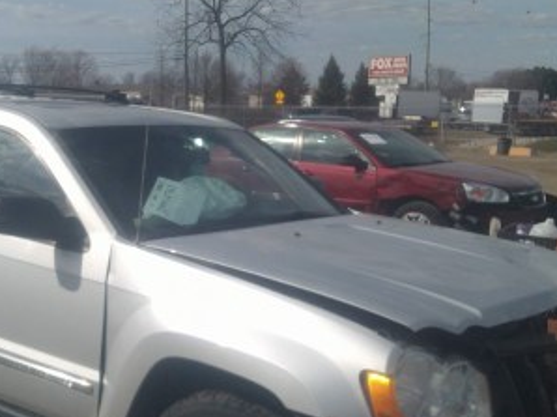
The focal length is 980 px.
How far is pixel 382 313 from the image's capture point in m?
3.29

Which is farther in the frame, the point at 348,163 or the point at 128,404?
the point at 348,163

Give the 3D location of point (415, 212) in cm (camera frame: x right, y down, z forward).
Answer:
(159, 5, 1170)

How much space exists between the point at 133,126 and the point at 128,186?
1.54 feet

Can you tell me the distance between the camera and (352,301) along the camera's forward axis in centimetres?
336

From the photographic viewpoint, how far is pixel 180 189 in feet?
14.6

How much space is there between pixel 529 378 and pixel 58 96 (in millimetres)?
3784

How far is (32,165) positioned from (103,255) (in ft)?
2.38

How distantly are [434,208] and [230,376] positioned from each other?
8.31 meters

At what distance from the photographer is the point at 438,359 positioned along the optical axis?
3.22 m

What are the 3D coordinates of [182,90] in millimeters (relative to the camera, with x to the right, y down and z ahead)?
(-3793, -4623, 38489)

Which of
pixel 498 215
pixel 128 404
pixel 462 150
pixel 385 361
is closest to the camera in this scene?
pixel 385 361

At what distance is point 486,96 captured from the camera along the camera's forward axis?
232ft

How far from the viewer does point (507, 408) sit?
3.36m

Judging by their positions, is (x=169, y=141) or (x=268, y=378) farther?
(x=169, y=141)

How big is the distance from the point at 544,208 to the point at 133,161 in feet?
26.9

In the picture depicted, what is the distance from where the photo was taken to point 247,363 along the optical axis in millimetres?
3339

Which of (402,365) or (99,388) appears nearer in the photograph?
(402,365)

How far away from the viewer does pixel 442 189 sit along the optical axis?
37.8 ft

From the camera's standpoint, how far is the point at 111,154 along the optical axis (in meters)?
4.46

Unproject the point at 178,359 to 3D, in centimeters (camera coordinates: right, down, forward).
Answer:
(-37, 56, 360)

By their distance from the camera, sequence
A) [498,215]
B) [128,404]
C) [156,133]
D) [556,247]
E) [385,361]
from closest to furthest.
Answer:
[385,361] < [128,404] < [156,133] < [556,247] < [498,215]

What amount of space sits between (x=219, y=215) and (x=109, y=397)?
1061 mm
